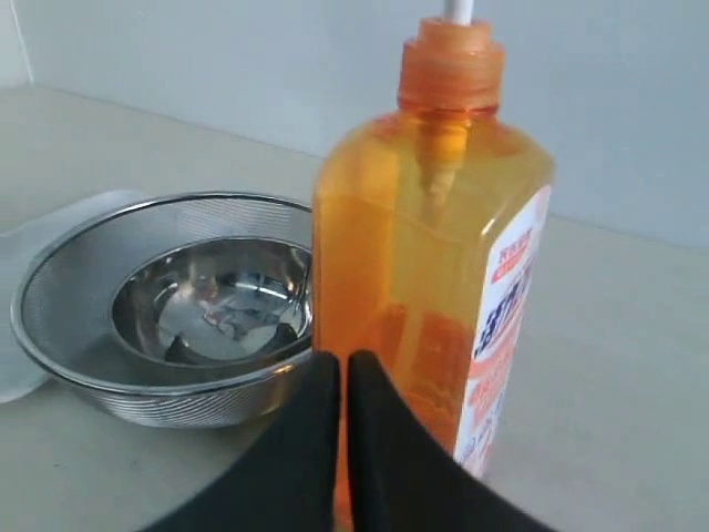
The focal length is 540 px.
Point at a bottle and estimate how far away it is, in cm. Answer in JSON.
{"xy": [433, 255], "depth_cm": 19.4}
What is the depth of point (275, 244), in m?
0.386
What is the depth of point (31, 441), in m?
0.331
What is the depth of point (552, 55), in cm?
51.6
